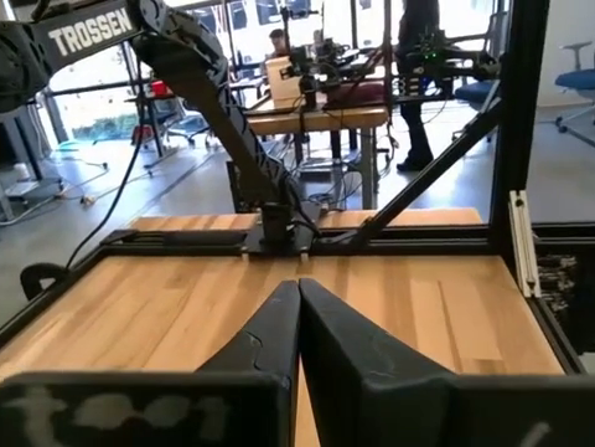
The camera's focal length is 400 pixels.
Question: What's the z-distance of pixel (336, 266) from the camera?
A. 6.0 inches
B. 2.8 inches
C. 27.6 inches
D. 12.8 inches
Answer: C

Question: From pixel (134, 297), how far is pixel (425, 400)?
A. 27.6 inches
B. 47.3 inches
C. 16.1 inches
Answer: A

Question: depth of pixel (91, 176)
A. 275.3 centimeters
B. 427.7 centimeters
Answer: B

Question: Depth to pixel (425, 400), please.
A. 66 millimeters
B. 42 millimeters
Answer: B

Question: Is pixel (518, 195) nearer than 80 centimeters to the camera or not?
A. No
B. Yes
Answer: B

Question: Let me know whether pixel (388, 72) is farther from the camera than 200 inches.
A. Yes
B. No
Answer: B

